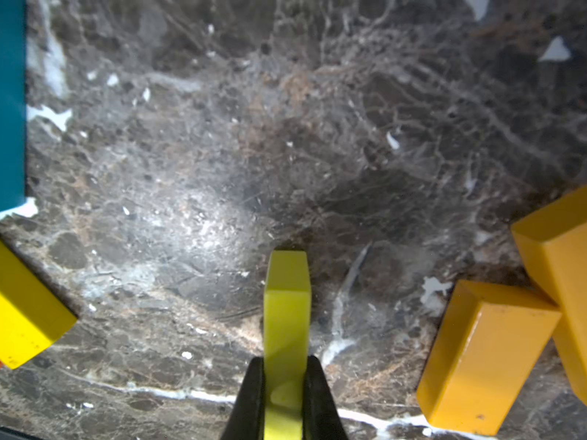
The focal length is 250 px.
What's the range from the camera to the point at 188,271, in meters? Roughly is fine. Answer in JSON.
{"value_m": 0.10}

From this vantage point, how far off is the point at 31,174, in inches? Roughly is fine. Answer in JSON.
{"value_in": 4}

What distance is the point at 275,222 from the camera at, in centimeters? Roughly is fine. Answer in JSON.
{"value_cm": 10}

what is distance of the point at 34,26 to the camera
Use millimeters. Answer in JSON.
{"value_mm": 76}

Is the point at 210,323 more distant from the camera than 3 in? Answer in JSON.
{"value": true}

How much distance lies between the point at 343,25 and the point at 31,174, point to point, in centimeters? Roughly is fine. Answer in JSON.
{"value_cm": 12}

